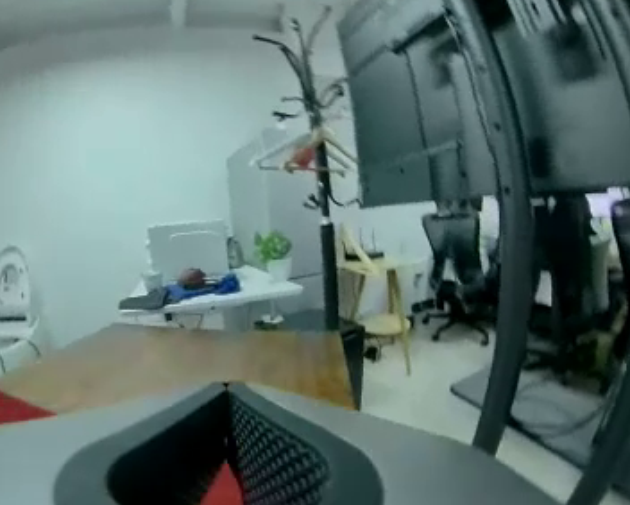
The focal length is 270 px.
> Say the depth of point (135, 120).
approx. 147.5 centimeters
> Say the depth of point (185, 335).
approx. 53.8 centimeters
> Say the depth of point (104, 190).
approx. 141.1 centimeters
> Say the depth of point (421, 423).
approx. 127.9 centimeters
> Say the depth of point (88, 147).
approx. 133.0 centimeters
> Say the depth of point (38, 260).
approx. 119.3 centimeters
